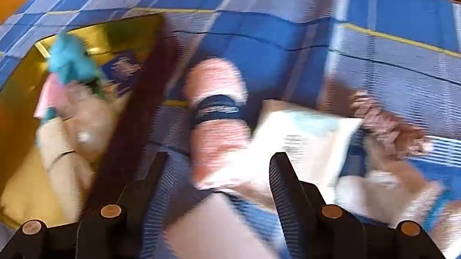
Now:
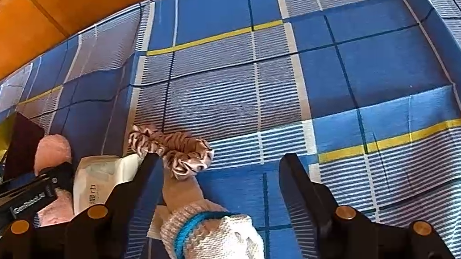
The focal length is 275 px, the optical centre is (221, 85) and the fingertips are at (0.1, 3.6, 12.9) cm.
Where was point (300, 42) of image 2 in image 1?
out of view
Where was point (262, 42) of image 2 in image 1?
[448, 66]
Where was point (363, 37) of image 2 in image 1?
out of view
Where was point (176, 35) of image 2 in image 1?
[374, 22]
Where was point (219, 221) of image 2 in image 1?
out of view
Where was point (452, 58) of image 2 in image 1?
out of view
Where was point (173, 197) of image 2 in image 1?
[398, 171]
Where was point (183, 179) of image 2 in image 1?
[404, 159]
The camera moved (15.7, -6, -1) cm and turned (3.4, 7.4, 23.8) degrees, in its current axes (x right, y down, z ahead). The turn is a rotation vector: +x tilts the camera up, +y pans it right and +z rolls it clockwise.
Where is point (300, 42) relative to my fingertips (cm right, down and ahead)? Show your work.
Match in image 1: out of view, so can't triangulate
Estimated depth: about 25.6 cm
Right of the camera: about 7.6 cm
Down from the camera: about -4.1 cm
Offset = (right, down, depth) - fingertips = (7.6, -4.1, 25.6) - (0.1, 3.6, 12.9) = (7.5, -7.7, 12.7) cm
Between the fingers? no
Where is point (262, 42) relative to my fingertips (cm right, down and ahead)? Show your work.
Match in image 1: (448, 66)
Lens distortion: too large to triangulate
Estimated depth: about 27.4 cm
Right of the camera = (x - centre x) * depth / focal length = (262 - 221) * 27.4 / 275 = 4.1 cm
Down from the camera = (y - centre y) * depth / focal length = (42 - 85) * 27.4 / 275 = -4.3 cm
Offset = (right, down, depth) - fingertips = (4.1, -4.3, 27.4) - (0.1, 3.6, 12.9) = (4.0, -7.9, 14.5) cm
Between the fingers? no
